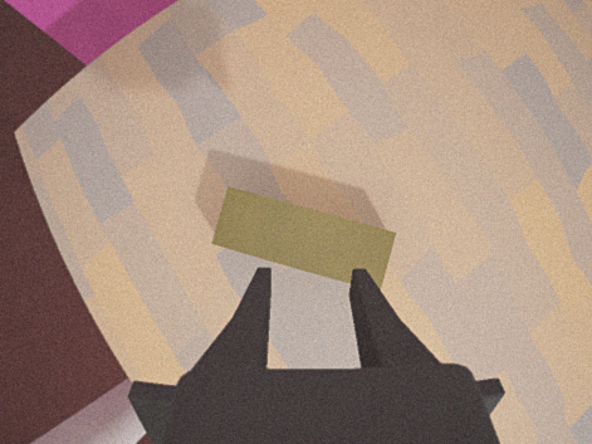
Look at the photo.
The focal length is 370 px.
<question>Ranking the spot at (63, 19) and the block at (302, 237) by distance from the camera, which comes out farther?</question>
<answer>The spot at (63, 19).</answer>
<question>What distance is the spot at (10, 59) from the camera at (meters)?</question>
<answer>1.268 meters.</answer>
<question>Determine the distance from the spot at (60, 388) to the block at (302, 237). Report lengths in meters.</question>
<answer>1.488 meters.</answer>
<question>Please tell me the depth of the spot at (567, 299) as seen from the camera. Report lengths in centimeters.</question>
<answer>21.7 centimeters.</answer>
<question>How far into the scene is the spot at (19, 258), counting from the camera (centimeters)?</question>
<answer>119.9 centimeters.</answer>
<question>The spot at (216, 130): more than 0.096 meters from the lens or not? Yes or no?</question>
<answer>Yes.</answer>
